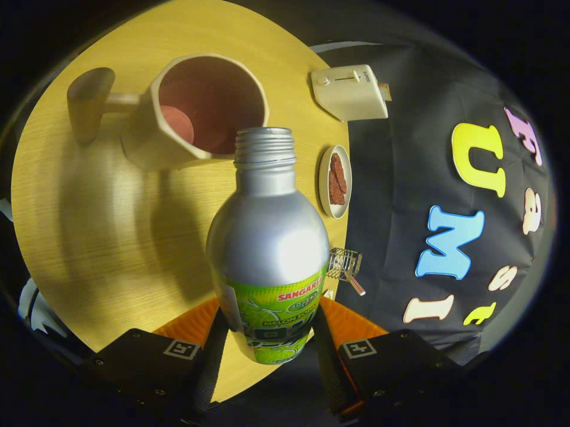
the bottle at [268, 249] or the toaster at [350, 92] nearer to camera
The bottle
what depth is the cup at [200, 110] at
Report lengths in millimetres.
148 millimetres
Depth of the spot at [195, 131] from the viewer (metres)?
0.171 metres
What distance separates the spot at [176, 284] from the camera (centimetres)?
18.5 centimetres
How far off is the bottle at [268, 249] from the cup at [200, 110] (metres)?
0.167 metres
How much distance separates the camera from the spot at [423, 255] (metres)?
0.621 metres
